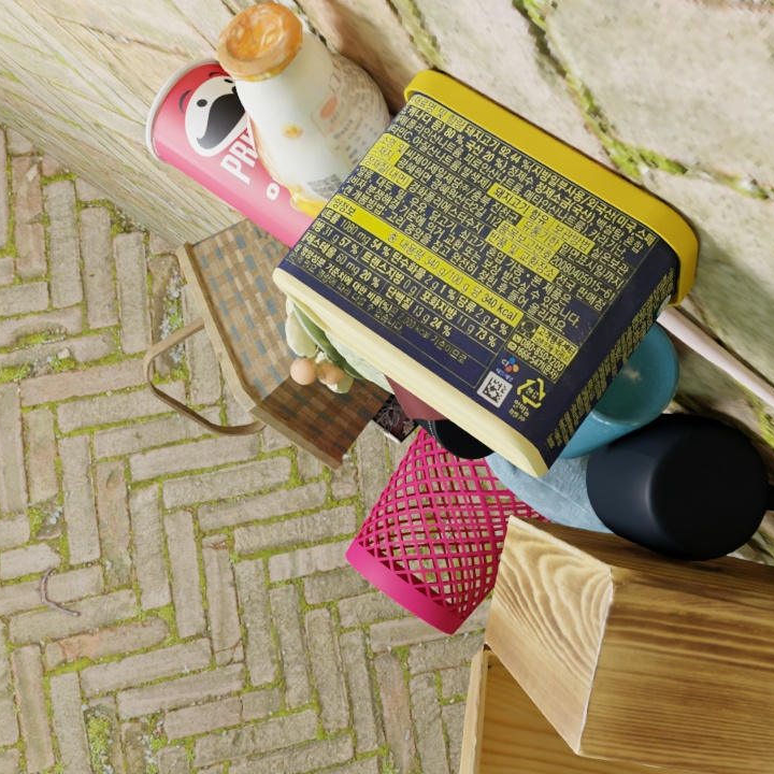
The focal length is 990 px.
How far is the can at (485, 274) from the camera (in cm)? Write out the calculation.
Opposite edges: (351, 172), (622, 368)
Physical span ~ 13.5 cm
Span in the image = sqrt((622 - 351)**2 + (368 - 172)**2) = 334 px
Depth = focal length * physical span / span in the image = 990 * 13.5 / 334 = 40.0 cm
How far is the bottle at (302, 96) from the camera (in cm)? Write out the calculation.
Opposite edges: (217, 40), (362, 159)
Physical span ~ 8.3 cm
Span in the image = sqrt((362 - 217)**2 + (159 - 40)**2) = 188 px
Depth = focal length * physical span / span in the image = 990 * 8.3 / 188 = 43.7 cm
